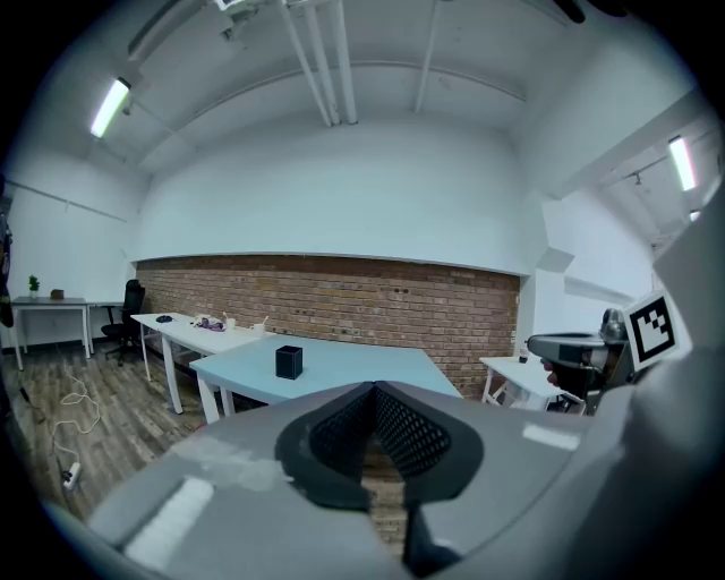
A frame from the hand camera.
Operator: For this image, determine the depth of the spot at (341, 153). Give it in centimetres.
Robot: 116cm.
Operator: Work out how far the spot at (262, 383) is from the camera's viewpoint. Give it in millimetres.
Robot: 546mm from the camera.
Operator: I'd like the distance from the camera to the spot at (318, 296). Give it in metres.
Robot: 1.28m or so.
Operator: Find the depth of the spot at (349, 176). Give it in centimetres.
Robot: I'd say 115cm.
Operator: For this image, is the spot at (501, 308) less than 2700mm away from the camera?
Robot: Yep.
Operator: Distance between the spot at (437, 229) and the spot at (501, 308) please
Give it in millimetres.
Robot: 824mm or so.
